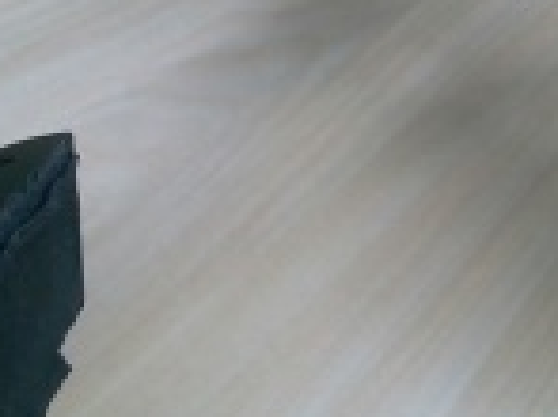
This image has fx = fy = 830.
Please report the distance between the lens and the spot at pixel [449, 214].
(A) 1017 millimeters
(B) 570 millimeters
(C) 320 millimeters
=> C
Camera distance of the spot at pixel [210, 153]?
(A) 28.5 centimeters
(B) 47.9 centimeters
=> A
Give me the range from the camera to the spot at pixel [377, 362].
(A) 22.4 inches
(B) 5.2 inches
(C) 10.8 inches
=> C
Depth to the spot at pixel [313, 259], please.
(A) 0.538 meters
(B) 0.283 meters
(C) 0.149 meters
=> B
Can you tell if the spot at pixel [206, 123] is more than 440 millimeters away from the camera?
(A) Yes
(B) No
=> B
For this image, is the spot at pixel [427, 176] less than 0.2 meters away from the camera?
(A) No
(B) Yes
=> A
